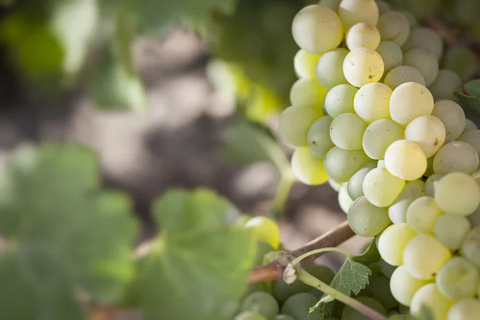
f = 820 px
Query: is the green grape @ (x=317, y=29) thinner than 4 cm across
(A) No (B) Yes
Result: (B) Yes
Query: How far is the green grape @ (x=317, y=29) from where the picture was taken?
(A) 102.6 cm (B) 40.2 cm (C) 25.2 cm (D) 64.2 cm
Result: (C) 25.2 cm
